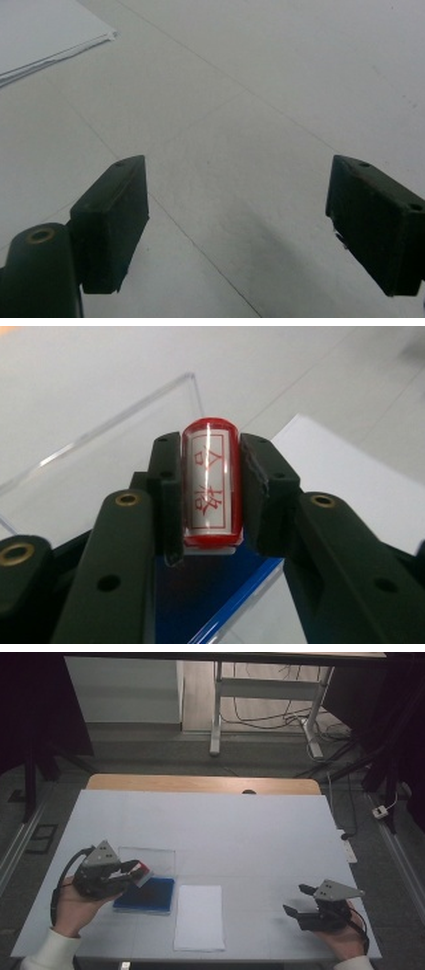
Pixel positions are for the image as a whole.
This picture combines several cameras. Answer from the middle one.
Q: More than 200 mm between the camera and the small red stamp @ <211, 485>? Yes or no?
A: no
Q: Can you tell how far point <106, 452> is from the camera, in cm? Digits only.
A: 25.4
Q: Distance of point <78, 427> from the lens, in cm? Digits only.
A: 26.6
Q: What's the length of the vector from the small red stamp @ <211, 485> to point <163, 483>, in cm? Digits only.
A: 2.6
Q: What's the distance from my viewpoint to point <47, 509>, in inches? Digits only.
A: 8.8
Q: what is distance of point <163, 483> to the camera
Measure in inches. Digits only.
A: 3.3
